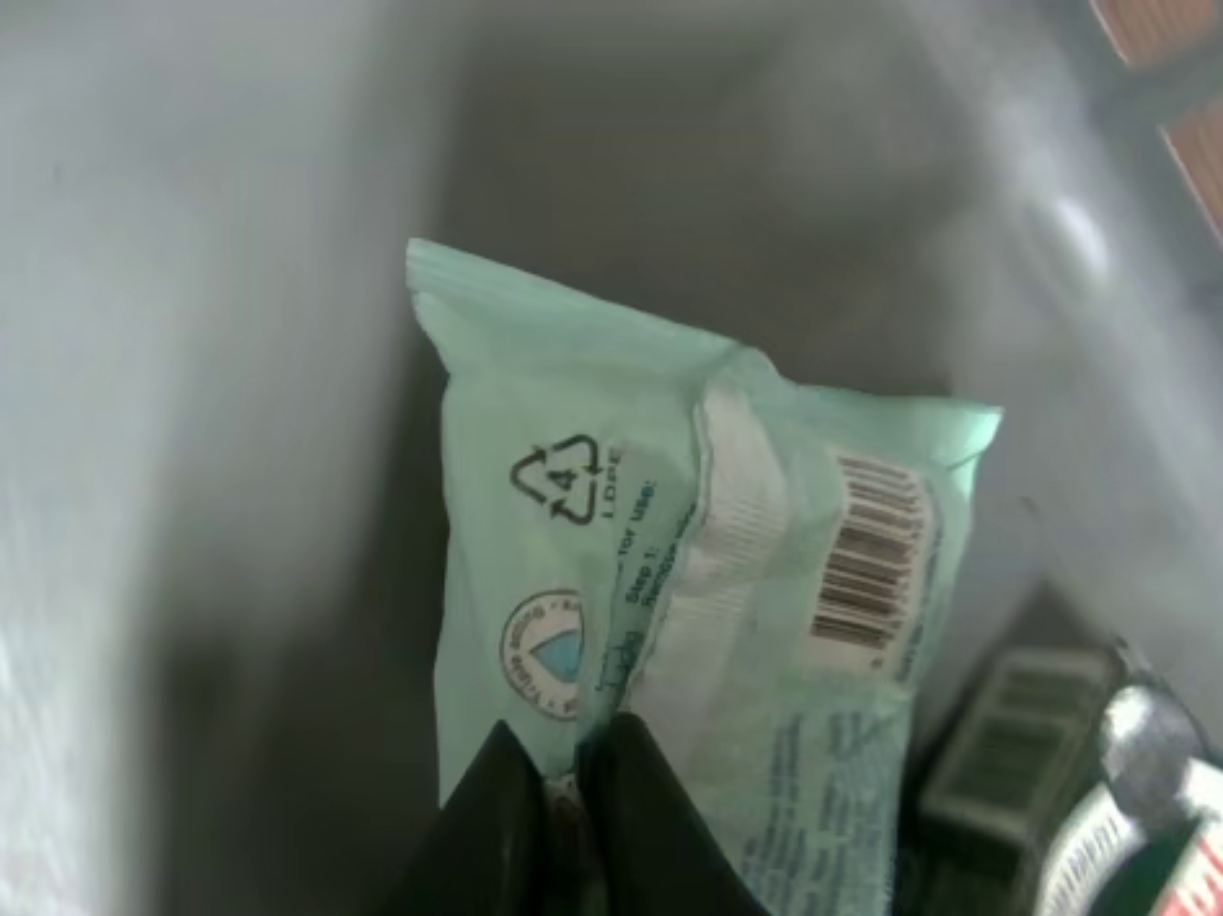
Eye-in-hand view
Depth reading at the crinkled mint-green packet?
Approximately 9.9 centimeters.
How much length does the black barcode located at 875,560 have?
Best guess, 2.4 centimeters.
